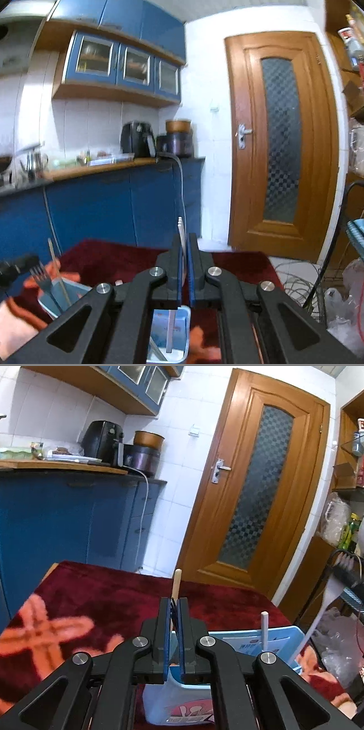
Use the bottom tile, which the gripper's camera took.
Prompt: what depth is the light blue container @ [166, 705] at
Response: ~12.5 centimeters

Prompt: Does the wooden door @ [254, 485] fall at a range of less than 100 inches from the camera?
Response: Yes

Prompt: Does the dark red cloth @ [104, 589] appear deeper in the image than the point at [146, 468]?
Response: No

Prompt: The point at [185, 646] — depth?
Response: ~7.6 centimeters

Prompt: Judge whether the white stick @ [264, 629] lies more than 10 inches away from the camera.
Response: No

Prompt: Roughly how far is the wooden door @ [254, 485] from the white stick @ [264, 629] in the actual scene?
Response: ~126.3 centimeters

